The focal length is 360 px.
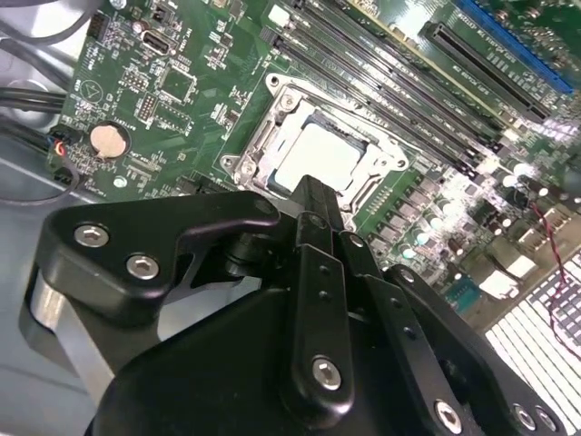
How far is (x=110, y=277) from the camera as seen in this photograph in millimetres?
65

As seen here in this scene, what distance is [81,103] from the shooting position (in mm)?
206

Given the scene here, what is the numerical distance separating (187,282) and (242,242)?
19 millimetres

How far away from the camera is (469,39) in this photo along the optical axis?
198 mm

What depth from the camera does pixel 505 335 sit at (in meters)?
0.242

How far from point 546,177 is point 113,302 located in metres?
0.273

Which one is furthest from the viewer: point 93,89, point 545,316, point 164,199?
point 545,316

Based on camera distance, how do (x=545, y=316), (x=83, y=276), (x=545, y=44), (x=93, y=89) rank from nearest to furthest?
(x=83, y=276)
(x=545, y=44)
(x=93, y=89)
(x=545, y=316)

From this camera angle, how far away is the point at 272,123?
0.210 m

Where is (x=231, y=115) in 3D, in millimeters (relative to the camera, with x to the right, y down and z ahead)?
(-34, -59, 212)

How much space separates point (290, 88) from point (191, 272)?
0.459 feet

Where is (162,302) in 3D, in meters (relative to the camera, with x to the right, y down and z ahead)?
(-0.025, 0.017, 0.070)

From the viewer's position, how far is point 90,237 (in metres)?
0.071

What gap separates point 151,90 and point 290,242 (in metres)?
0.146

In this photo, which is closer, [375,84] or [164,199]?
[164,199]

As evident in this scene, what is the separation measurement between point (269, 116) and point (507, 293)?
7.99 inches

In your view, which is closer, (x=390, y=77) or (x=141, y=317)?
(x=141, y=317)

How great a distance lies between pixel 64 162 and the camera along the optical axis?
8.72 inches

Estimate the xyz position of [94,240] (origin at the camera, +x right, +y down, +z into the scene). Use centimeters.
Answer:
(-3.8, 0.5, 7.1)

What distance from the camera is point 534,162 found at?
9.25 inches

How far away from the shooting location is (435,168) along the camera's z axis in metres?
0.234

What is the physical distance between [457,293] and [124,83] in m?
0.274

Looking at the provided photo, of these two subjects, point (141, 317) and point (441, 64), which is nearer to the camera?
point (141, 317)
